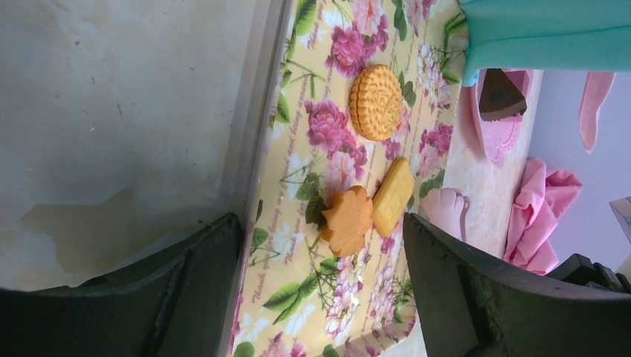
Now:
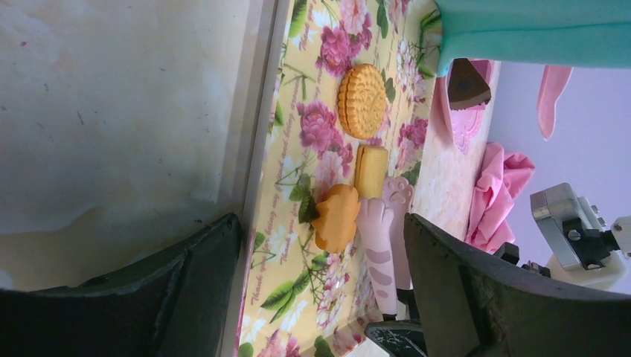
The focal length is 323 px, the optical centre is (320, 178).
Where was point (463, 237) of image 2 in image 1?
[500, 256]
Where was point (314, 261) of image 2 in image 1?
[323, 264]
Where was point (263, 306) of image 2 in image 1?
[265, 305]
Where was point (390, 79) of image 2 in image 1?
[409, 82]
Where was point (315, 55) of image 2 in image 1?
[325, 54]
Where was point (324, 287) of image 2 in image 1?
[334, 293]
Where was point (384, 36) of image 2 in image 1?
[402, 39]
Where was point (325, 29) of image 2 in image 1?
[336, 29]
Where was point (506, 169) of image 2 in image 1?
[549, 187]
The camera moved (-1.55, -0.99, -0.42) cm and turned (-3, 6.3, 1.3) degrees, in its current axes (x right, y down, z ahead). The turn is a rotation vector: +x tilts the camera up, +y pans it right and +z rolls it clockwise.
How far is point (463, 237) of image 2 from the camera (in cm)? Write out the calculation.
Match in image 1: (500, 256)
Lens distortion: small
With the camera's turn undone = (500, 256) rotated by (3, -6.3, -1.3) degrees = (456, 231)
Shift in x = 456 - 463 = -7 px, too small to triangulate
Depth: about 66.5 cm
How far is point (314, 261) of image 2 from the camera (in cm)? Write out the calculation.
Match in image 1: (323, 264)
Lens distortion: small
With the camera's turn undone = (323, 264) rotated by (3, -6.3, -1.3) degrees = (289, 247)
Shift in x = 289 - 314 = -25 px
Pixels from centre = 289 - 320 = -31 px
Depth = (focal length * move right - pixels from centre * move ahead) / shift = (323 * (-1.55) - (-31) * (-0.42)) / (-25) = (-500.65 - 13.02) / (-25) = -513.67 / (-25) = 20.5 cm
